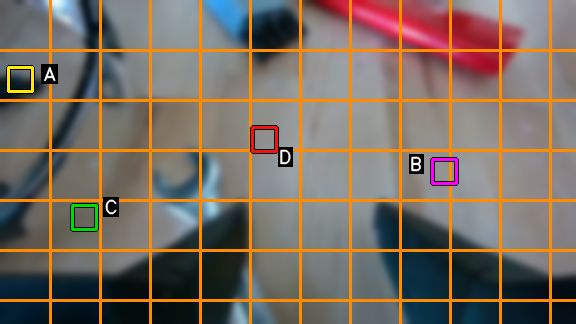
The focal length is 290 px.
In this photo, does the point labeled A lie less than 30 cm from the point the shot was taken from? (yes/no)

Yes.

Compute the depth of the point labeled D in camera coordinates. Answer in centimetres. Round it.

~14 cm.

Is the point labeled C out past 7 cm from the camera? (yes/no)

Yes.

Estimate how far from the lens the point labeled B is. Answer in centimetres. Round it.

~14 cm.

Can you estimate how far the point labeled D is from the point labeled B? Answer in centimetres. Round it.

~9 cm.

